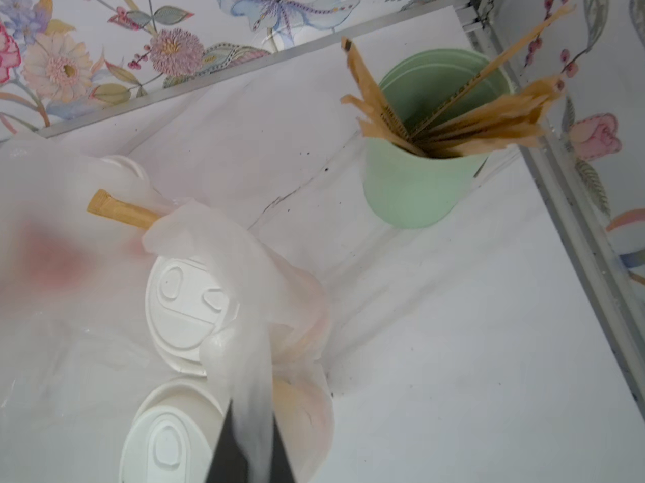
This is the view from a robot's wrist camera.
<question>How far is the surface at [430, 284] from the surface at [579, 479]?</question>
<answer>188 mm</answer>
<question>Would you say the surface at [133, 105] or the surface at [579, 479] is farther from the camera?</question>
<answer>The surface at [133, 105]</answer>
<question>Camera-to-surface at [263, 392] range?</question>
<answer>92 mm</answer>
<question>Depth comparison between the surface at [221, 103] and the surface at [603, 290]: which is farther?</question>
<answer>The surface at [221, 103]</answer>
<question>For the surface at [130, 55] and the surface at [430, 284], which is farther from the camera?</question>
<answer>The surface at [130, 55]</answer>
